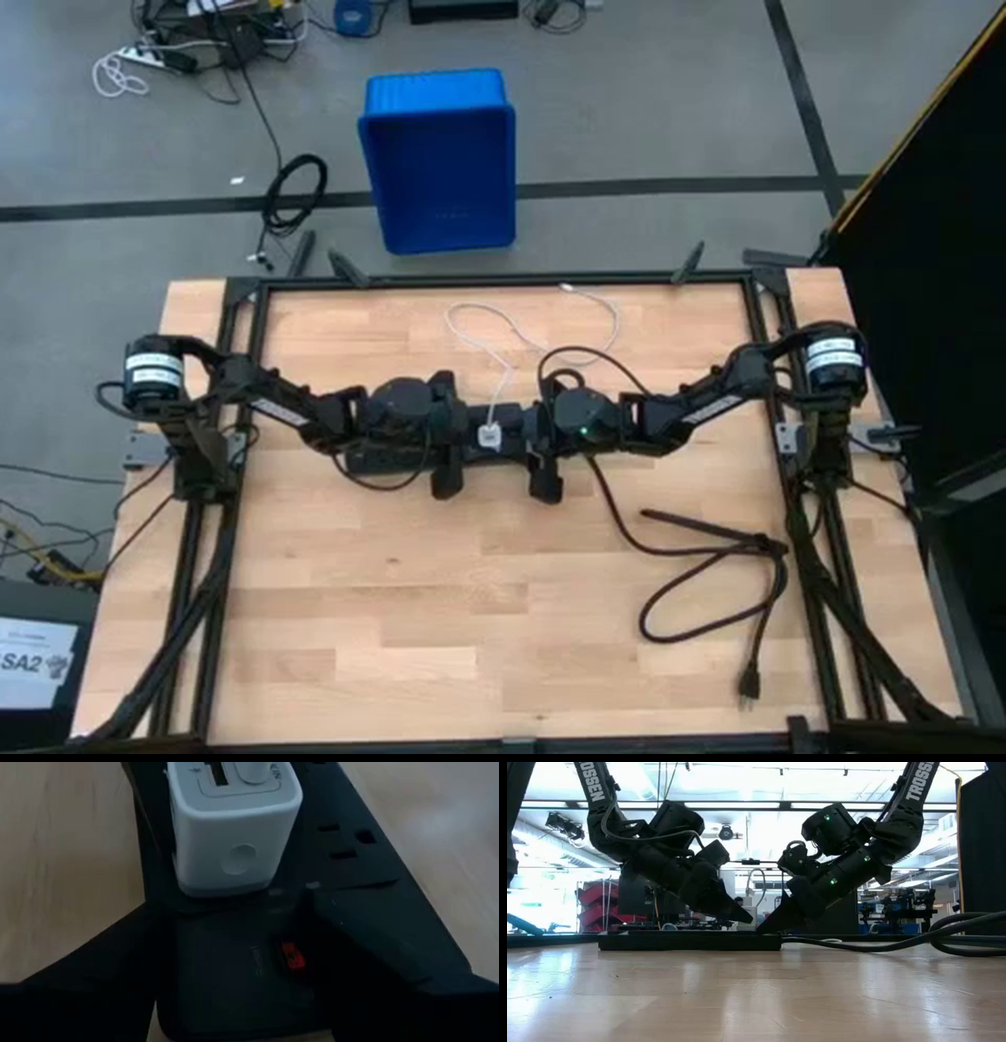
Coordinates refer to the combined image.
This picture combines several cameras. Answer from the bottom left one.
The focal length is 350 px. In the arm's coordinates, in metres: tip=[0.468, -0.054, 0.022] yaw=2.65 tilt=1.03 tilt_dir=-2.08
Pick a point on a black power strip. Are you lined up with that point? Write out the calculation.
Black power strip: at (355, 831)
Where the gripper would land if lowered vertically: (232, 912)
Error right in the picture ≈ 0.048 m
Error up in the picture ≈ 0.034 m
Picture right, in the arm's axes = (cos(yaw), sin(yaw)) = (cos(2.65), sin(2.65)) = (-0.882, 0.472)
Picture up, in the arm's axes = (-sin(yaw), cos(yaw)) = (-0.472, -0.882)
Move = error right × picture right + error up × picture up = 0.048 × (-0.882, 0.472) + 0.034 × (-0.472, -0.882) = (-0.058, -0.007) m
Goal = tip + move = (0.468, -0.054) + (-0.058, -0.007) = (0.410, -0.061) m
Length of the move = √((-0.058)² + (-0.007)²) = 0.058 m
Lined up (within 0.02 m)? 0.058 ≥ 0.02, so no
